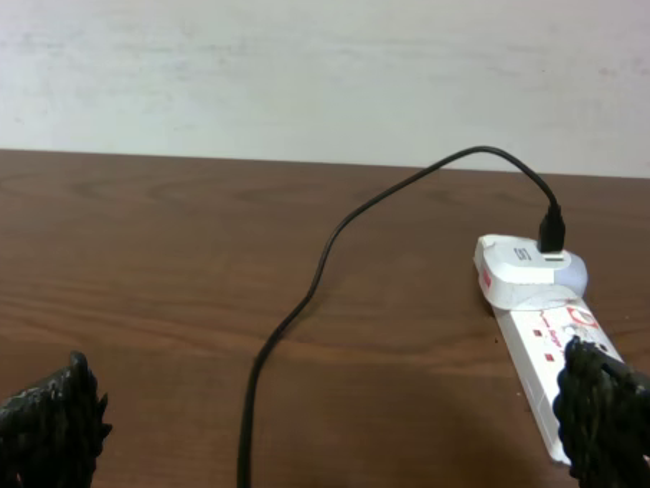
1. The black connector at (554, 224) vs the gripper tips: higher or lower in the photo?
higher
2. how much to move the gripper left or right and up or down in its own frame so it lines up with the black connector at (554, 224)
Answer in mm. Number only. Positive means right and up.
(166, -61)
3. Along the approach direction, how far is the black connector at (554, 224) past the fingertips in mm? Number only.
231
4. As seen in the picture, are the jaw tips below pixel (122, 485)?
no
